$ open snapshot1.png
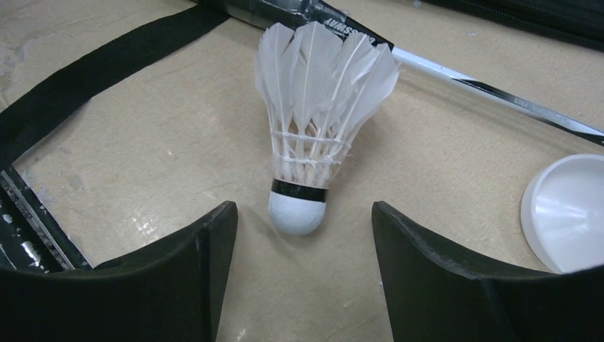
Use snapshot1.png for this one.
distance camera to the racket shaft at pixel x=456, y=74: 16 cm
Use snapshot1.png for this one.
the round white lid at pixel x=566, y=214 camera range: 15 cm
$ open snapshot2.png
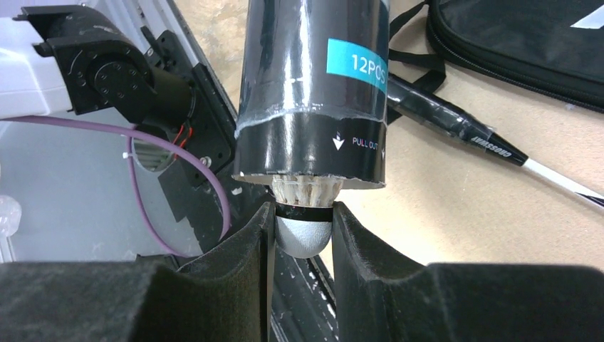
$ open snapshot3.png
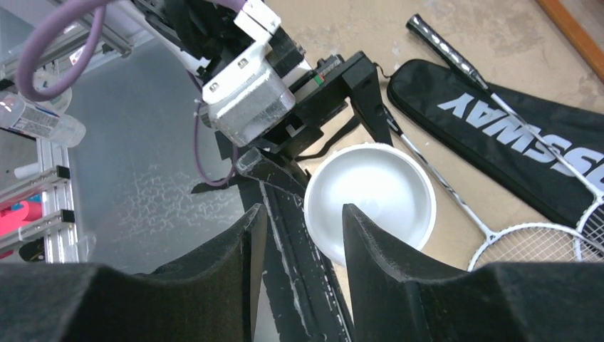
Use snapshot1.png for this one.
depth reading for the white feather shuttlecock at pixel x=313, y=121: 12 cm
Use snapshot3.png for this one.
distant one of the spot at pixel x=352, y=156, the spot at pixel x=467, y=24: the spot at pixel x=467, y=24
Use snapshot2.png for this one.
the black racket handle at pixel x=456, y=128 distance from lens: 23 cm
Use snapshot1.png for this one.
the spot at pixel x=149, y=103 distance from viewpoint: 17 cm
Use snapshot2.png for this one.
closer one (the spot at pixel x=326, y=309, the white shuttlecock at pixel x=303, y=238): the white shuttlecock at pixel x=303, y=238
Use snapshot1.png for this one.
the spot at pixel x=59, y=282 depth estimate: 4 cm
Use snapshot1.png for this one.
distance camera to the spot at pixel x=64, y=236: 15 cm
